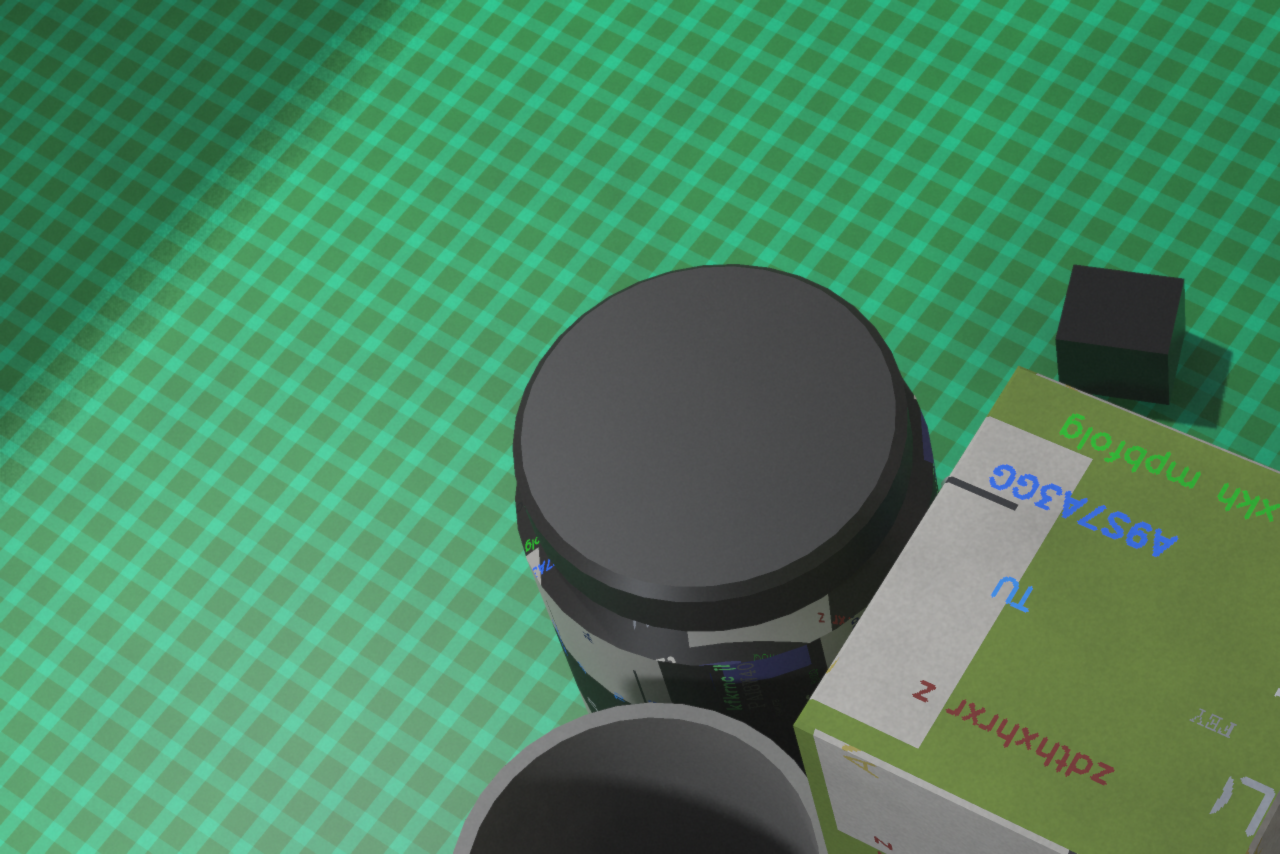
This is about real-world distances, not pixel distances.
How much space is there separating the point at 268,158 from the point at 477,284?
0.074m

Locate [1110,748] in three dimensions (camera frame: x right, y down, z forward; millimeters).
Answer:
(70, 48, 435)

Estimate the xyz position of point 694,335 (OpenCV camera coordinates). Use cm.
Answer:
(1.0, -1.7, 54.4)

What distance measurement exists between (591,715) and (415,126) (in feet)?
0.877

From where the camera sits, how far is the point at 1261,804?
0.426m

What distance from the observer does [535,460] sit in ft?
1.757

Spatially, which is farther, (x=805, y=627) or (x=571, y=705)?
(x=571, y=705)

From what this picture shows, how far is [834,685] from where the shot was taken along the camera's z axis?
44.8 cm

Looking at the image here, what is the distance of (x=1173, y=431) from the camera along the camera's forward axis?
46.2 centimetres

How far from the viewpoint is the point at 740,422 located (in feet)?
1.747

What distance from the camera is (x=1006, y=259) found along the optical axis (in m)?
0.704

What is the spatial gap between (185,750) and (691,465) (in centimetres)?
19.2

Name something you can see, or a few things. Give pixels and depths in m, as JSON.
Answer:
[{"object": "jar", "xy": [716, 489], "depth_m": 0.526}]

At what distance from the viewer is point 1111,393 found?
2.220 ft

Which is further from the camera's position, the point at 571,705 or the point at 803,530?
the point at 571,705

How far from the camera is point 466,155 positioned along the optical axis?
74.9 cm

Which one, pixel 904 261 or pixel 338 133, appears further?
pixel 338 133

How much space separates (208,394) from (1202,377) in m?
0.241
